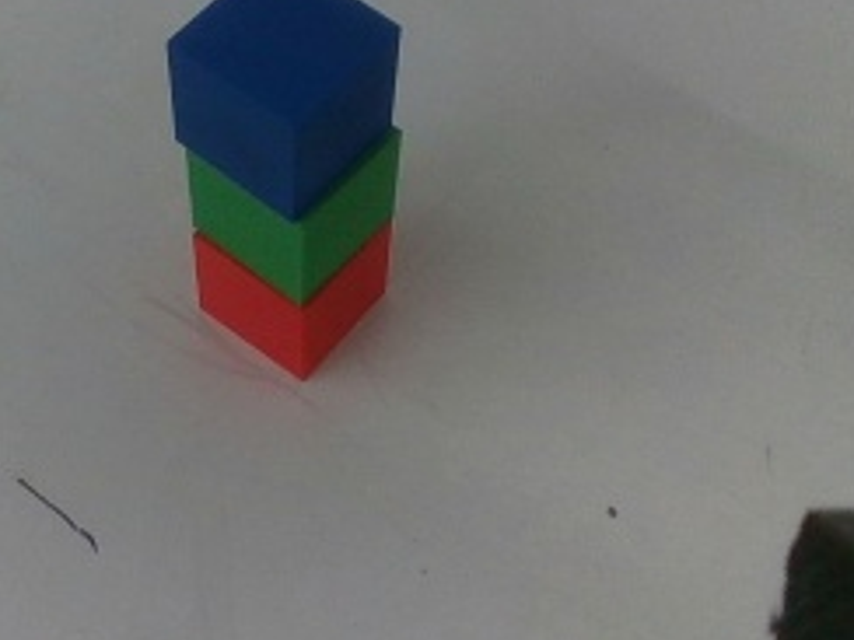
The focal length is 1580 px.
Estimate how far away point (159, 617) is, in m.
0.508
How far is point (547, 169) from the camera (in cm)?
60.0
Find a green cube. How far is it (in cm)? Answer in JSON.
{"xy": [281, 246], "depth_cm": 48.6}
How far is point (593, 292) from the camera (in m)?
0.572
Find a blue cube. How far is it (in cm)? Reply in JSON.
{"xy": [281, 54], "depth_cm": 44.1}
